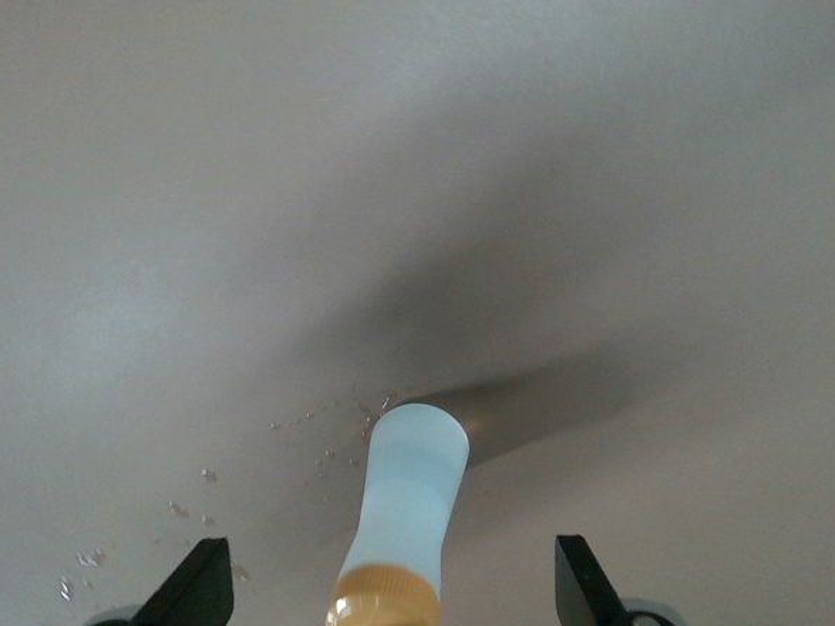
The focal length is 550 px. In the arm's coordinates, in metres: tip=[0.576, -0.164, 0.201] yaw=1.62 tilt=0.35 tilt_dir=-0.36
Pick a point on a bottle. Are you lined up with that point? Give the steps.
Bottle: pixel (386, 605)
Where the gripper would land: (456, 300)
Offset right in the image ≈ -0.019 m
Offset up in the image ≈ -0.094 m
Image right, in the arm's axes = (cos(yaw), sin(yaw)) = (cos(1.62), sin(1.62)) = (-0.049, 0.999)
Image up, in the arm's axes = (-sin(yaw), cos(yaw)) = (-0.999, -0.049)
Move = offset right × image right + offset up × image up = -0.019 × (-0.049, 0.999) + (-0.094) × (-0.999, -0.049) = (0.095, -0.014) m
Goal = tip + move = (0.576, -0.164) + (0.095, -0.014) = (0.671, -0.178) m
Distance to move = √(0.095² + (-0.014)²) = 0.096 m
Lined up (within 0.02 m)? 0.096 ≥ 0.02, so no
